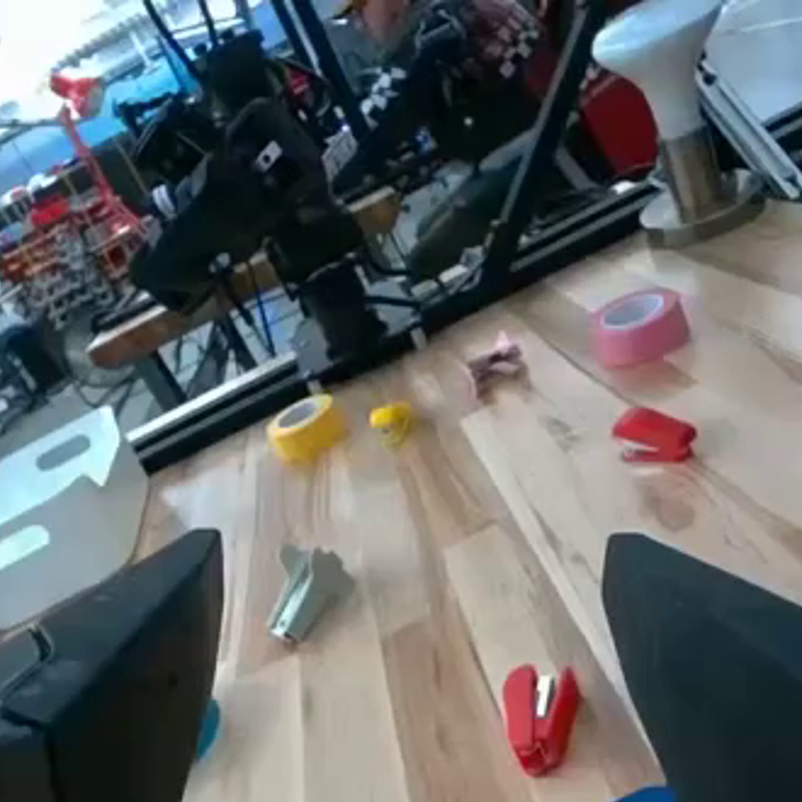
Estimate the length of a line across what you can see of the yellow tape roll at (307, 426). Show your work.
Real size: about 6.0 cm
Opposite edges: (273, 448), (336, 411)
Apparent size = sqrt((336 - 273)^2 + (448 - 411)^2) = 73 px
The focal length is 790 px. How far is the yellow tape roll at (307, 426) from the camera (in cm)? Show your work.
Distance from the camera = focal length * real size / apparent size = 790 * 6.0 / 73 = 64.9 cm
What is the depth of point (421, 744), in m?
0.320
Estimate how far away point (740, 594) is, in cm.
8.4
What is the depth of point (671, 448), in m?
0.398
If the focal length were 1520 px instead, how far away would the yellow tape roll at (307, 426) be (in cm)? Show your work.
Distance from the camera = focal length * real size / apparent size = 1520 * 6.0 / 73 = 124.9 cm
